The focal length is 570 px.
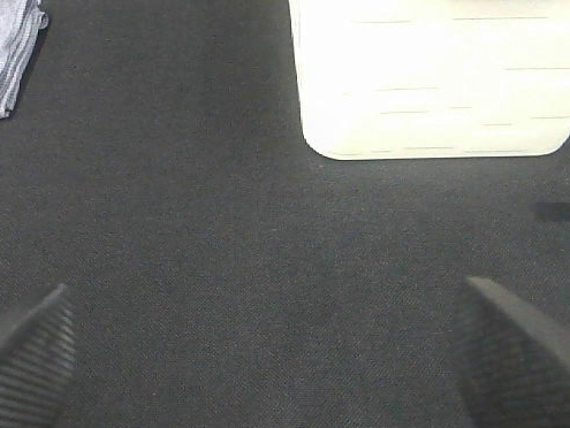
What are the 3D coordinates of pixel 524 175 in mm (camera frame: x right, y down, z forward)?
(190, -31, 470)

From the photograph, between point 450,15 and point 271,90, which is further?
point 271,90

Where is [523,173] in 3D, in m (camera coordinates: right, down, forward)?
(0.190, -0.033, 0.471)

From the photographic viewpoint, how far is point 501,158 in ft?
1.57

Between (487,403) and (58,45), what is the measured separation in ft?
1.78

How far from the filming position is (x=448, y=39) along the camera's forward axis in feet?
1.17

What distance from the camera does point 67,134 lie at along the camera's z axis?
18.79 inches

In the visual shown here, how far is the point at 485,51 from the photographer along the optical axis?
1.202 feet

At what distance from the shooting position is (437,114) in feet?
1.38

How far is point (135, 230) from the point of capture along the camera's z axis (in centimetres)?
42.3

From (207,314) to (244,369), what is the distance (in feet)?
0.15

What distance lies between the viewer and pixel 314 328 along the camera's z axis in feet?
1.27

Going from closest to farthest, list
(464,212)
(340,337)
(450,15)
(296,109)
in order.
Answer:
(450,15) → (340,337) → (464,212) → (296,109)

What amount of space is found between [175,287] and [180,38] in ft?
0.90

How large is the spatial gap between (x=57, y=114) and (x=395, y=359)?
0.34m

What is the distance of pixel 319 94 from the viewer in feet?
1.35

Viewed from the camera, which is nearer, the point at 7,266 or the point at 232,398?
the point at 232,398

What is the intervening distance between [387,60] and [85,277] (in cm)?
25.1

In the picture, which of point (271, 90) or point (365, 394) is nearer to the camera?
point (365, 394)

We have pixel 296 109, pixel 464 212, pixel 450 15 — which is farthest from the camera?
pixel 296 109

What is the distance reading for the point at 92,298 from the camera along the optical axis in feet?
1.28

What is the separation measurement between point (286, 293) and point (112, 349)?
0.389 ft

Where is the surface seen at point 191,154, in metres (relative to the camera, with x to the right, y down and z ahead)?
(-0.077, -0.049, 0.469)
